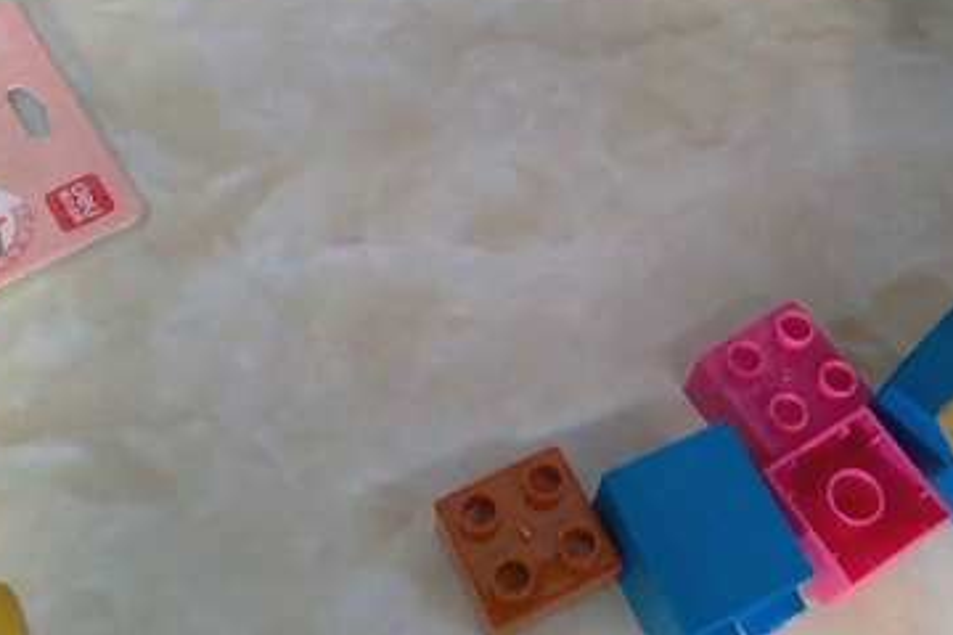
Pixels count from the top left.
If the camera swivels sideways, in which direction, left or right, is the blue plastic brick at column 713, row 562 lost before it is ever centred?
Left.

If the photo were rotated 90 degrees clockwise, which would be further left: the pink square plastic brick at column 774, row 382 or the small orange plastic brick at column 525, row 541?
The small orange plastic brick.

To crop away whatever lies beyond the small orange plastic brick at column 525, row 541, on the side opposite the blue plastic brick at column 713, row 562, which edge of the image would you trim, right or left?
Left.

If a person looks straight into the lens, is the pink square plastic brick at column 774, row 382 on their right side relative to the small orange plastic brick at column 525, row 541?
No.

